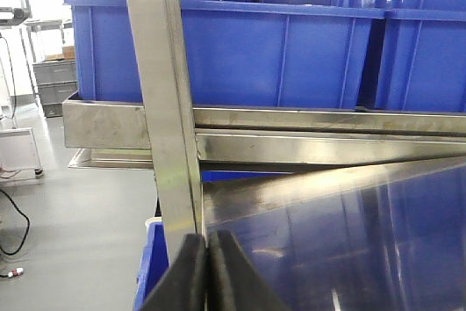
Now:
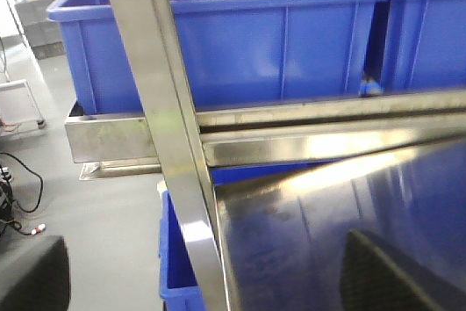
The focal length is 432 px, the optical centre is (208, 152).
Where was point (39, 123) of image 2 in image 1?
[36, 172]
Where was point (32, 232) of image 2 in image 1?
[9, 274]
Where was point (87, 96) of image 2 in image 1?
[88, 83]
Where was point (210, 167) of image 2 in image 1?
[200, 161]
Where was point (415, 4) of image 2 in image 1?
[409, 27]
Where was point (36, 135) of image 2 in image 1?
[31, 184]
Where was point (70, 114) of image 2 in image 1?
[70, 99]
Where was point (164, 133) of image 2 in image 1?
[159, 119]
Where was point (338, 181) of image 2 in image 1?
[328, 182]
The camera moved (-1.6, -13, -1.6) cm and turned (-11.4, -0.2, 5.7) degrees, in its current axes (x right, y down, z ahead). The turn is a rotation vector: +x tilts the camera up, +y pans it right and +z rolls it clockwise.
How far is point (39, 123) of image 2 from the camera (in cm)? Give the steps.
Match in image 1: (36, 172)
Lens distortion: small
Corrected for the turn = (36, 172) rotated by (11.4, 0.2, -5.7) degrees = (35, 103)
Parallax in y = 103 - 123 = -20 px
Pixels from centre = 103 - 152 = -49 px
Depth = (focal length * move down - pixels from centre * move ahead) / parallax = (432 * (-13) - (-49) * (-1.6)) / (-20) = (-5616 - 78.4) / (-20) = -5694.4 / (-20) = 284.7 cm
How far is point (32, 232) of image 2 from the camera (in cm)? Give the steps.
Match in image 1: (9, 274)
Lens distortion: small
Corrected for the turn = (9, 274) rotated by (11.4, 0.2, -5.7) degrees = (27, 203)
Parallax in y = 203 - 232 = -29 px
Pixels from centre = 203 - 152 = 51 px
Depth = (focal length * move down - pixels from centre * move ahead) / parallax = (432 * (-13) - 51 * (-1.6)) / (-29) = (-5616 - (-81.6)) / (-29) = -5534.4 / (-29) = 190.8 cm
